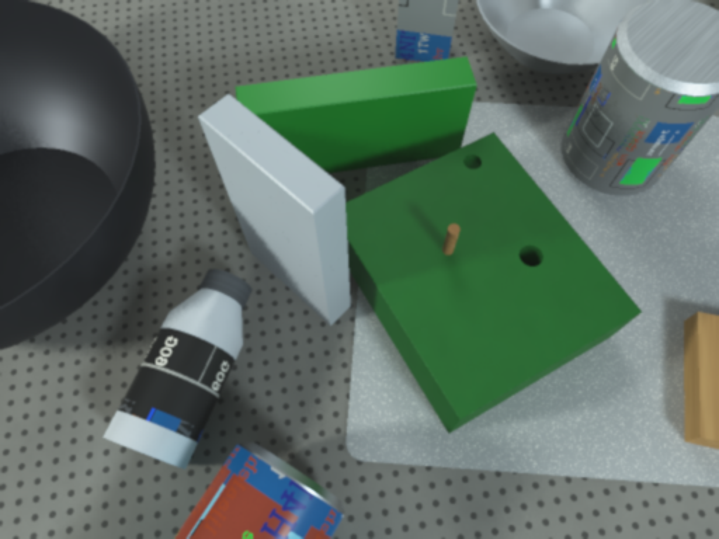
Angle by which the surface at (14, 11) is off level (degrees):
88
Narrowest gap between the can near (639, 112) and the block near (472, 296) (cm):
5.2
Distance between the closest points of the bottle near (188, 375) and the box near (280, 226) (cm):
2.1
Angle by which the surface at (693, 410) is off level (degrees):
89
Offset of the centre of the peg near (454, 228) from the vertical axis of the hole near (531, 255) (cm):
4.9
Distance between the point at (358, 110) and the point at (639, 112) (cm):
16.6
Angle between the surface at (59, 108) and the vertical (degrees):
41
